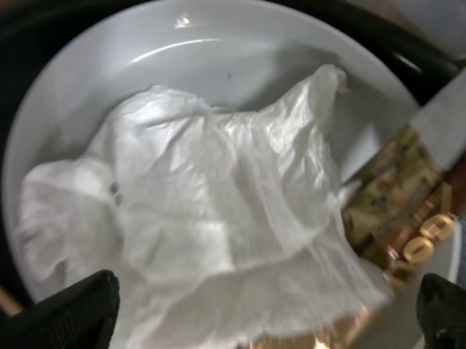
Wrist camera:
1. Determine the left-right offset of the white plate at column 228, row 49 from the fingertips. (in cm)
For the white plate at column 228, row 49: 1.6 cm left.
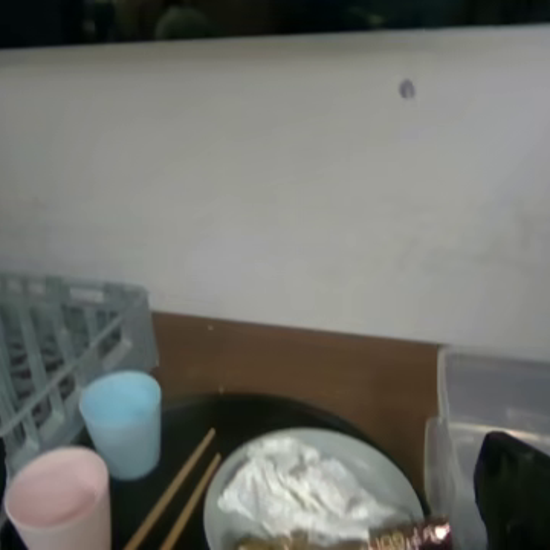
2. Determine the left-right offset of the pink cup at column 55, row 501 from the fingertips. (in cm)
For the pink cup at column 55, row 501: 14.7 cm left.
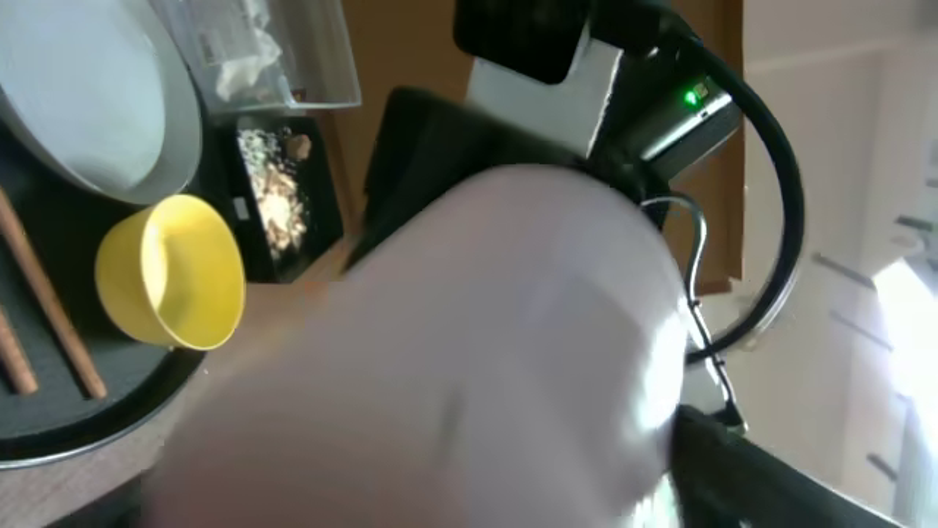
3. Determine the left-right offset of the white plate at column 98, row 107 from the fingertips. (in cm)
For the white plate at column 98, row 107: 27.5 cm left.
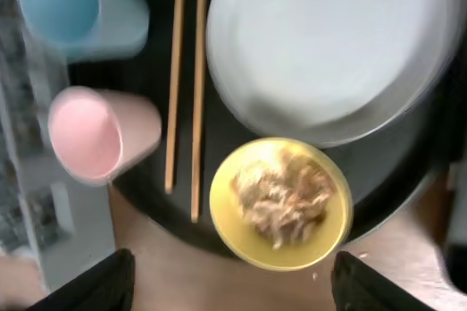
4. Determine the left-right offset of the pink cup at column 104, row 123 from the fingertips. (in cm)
For the pink cup at column 104, row 123: 11.5 cm left.
